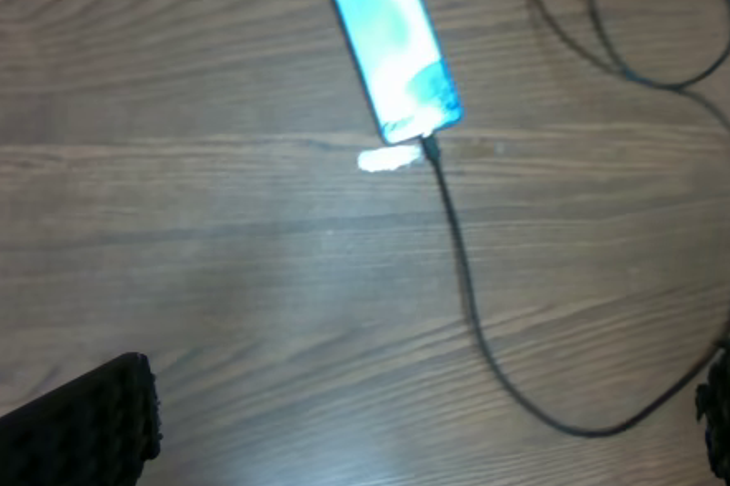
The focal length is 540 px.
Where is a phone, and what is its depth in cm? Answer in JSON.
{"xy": [383, 14], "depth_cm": 46.8}
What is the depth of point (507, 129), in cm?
49.3
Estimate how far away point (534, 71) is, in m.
0.51
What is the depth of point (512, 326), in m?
0.47
